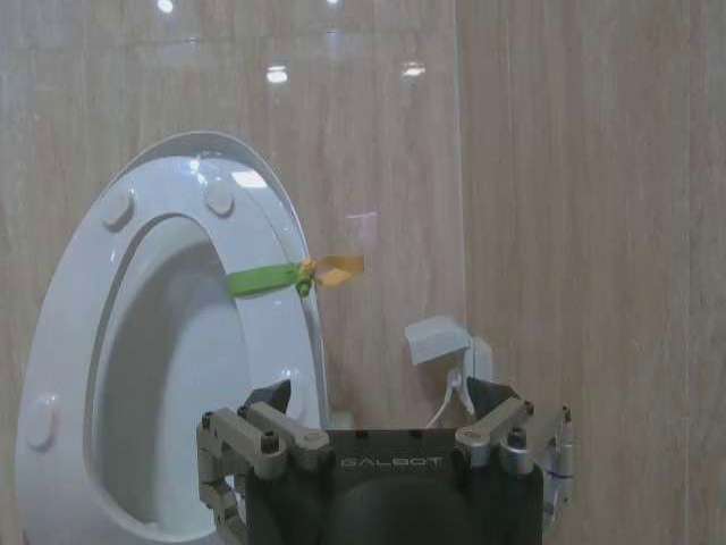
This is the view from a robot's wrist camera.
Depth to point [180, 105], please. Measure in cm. 74.3 cm.
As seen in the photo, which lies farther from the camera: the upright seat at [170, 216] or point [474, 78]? Point [474, 78].
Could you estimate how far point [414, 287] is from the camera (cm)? 74.7 cm.
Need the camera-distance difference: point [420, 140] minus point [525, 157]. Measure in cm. 18.0 cm.
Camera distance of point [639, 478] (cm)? 36.2 cm.
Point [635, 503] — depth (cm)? 36.7 cm.
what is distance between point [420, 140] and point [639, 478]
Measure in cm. 56.2 cm.
